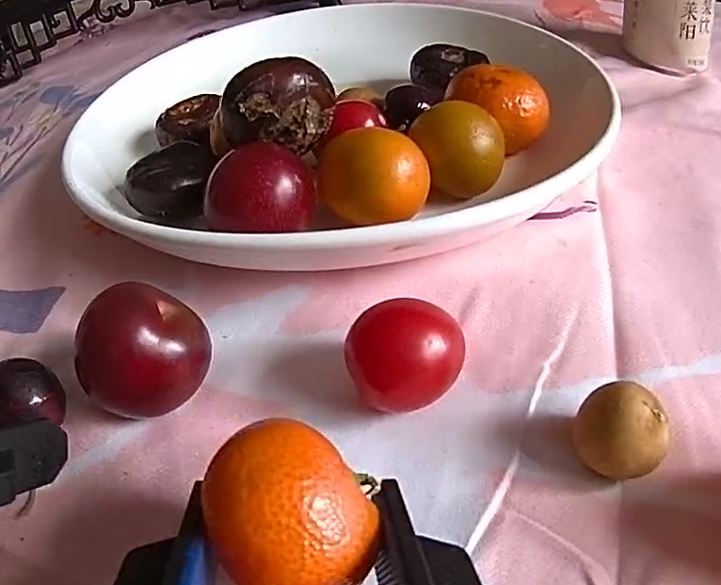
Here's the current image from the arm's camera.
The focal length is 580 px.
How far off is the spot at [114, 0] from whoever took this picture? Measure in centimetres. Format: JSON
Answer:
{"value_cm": 45.0}
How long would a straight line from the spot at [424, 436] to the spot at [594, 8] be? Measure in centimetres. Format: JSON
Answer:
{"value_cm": 45.4}
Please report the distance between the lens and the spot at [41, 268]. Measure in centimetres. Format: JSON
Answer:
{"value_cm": 22.6}
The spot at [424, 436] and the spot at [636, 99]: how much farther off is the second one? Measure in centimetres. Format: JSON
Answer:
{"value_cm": 13.9}
